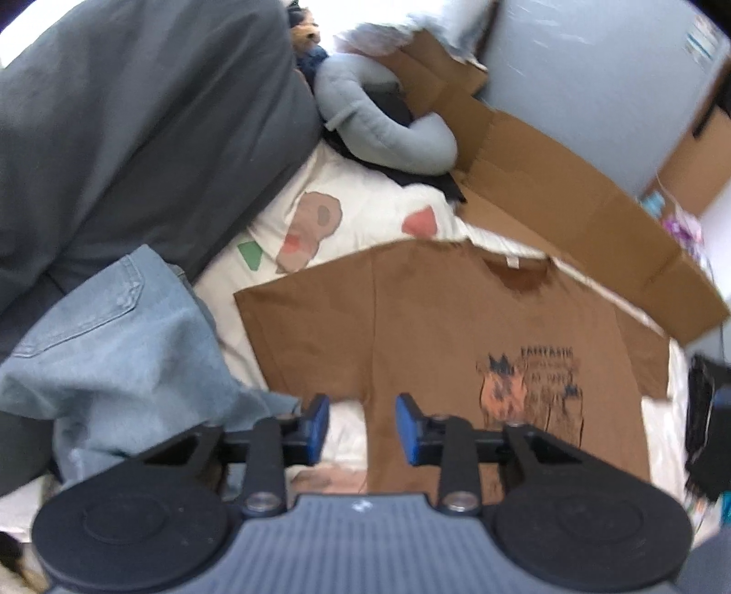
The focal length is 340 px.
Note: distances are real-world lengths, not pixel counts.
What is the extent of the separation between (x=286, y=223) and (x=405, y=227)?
186mm

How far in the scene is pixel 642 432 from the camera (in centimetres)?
43.4

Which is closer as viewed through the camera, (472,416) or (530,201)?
(472,416)

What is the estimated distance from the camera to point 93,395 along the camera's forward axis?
0.619 ft

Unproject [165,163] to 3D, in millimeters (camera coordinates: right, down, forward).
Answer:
(-203, -159, 275)

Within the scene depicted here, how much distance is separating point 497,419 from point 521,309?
0.204m

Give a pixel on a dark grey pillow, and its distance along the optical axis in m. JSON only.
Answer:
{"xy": [137, 128], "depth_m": 0.222}

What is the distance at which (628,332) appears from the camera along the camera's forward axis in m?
0.554

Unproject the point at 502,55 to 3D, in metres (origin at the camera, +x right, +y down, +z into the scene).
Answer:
(0.259, -0.488, 0.443)

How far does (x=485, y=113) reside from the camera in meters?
0.542

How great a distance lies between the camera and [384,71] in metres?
0.525

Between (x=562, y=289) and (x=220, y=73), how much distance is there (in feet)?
2.156

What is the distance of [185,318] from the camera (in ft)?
0.825

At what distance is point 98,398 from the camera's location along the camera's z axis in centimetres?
19.1

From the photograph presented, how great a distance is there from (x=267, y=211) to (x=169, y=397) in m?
0.354

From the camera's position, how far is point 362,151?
0.500 metres

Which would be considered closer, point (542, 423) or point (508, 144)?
point (542, 423)

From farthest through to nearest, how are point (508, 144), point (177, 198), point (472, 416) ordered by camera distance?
point (508, 144) → point (472, 416) → point (177, 198)
